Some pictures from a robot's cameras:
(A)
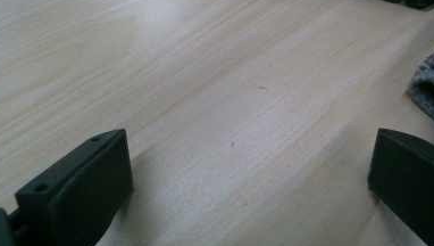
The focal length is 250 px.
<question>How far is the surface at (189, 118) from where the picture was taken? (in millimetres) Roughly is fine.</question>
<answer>112 mm</answer>
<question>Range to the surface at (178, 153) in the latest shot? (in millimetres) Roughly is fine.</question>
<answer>105 mm</answer>
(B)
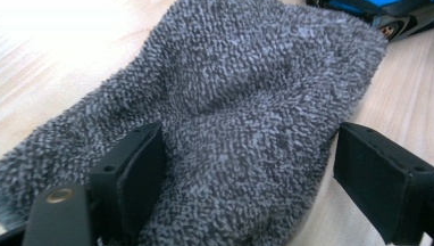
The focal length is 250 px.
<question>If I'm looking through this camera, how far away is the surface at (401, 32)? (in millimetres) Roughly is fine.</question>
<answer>137 mm</answer>
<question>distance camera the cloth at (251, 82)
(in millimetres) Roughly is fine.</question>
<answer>91 mm</answer>
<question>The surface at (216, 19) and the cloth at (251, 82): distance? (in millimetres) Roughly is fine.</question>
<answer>29 mm</answer>
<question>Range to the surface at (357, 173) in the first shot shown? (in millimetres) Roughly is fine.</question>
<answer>98 mm</answer>
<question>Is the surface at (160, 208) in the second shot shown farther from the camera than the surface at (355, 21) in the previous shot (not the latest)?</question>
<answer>no</answer>
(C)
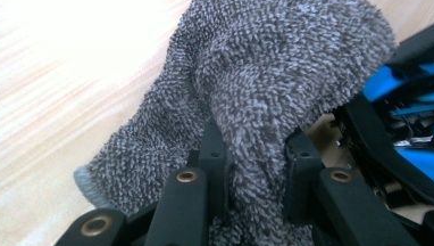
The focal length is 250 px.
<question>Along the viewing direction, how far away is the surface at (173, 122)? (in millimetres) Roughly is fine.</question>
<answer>107 mm</answer>
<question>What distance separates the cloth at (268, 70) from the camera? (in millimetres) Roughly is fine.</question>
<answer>84 mm</answer>
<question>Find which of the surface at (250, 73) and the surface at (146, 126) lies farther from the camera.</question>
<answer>the surface at (146, 126)</answer>
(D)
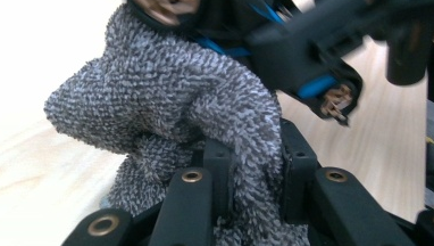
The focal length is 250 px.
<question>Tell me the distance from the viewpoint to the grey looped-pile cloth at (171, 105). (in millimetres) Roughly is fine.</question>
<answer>93 mm</answer>
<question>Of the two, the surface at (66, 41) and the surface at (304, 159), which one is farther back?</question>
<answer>the surface at (66, 41)</answer>
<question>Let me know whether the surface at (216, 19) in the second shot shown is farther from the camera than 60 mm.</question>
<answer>yes</answer>
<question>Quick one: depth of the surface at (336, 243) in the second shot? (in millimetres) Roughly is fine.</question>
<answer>104 mm</answer>
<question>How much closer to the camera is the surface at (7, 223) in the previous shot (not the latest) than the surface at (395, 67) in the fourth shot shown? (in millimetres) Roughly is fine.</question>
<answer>37 mm</answer>
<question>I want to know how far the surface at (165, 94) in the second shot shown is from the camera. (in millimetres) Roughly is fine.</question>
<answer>101 mm</answer>
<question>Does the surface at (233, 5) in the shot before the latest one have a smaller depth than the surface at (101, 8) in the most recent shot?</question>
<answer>yes</answer>
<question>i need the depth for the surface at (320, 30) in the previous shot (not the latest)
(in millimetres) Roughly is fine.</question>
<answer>84 mm</answer>
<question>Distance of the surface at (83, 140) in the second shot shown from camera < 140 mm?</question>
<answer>yes</answer>
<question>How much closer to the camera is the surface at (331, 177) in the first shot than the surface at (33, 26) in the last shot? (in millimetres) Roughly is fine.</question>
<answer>123 mm</answer>
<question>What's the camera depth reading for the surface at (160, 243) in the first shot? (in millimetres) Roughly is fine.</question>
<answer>90 mm</answer>
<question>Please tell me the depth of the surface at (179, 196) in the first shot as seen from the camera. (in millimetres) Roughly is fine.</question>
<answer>97 mm</answer>
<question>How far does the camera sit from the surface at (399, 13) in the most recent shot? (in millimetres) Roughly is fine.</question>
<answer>79 mm</answer>
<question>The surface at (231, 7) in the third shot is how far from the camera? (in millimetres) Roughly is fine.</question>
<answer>95 mm</answer>
